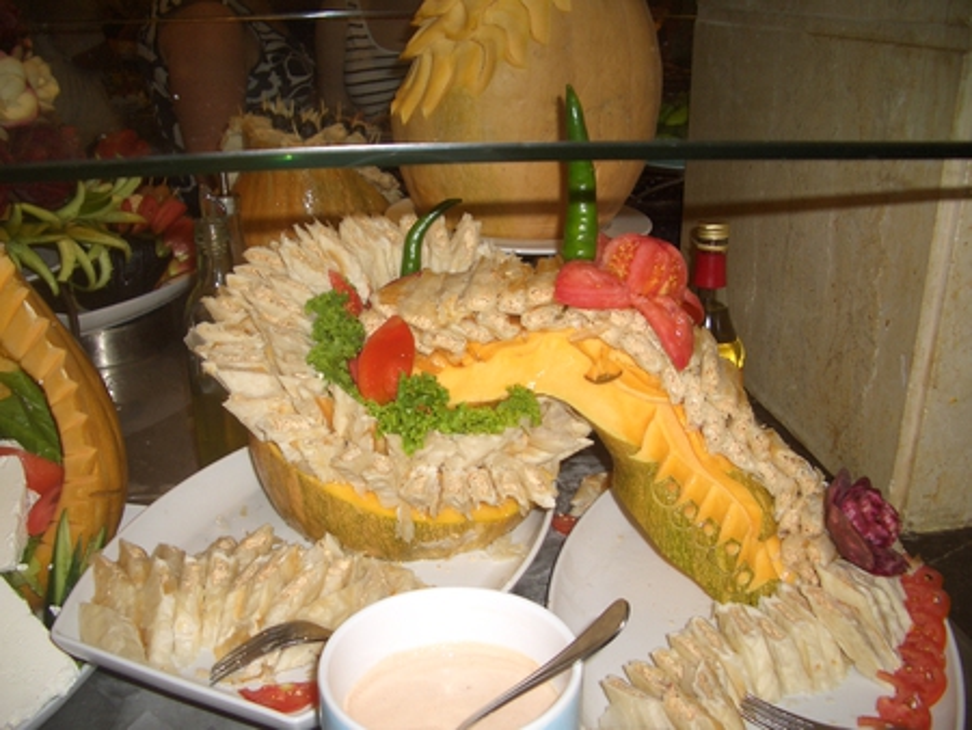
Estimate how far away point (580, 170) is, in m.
0.80
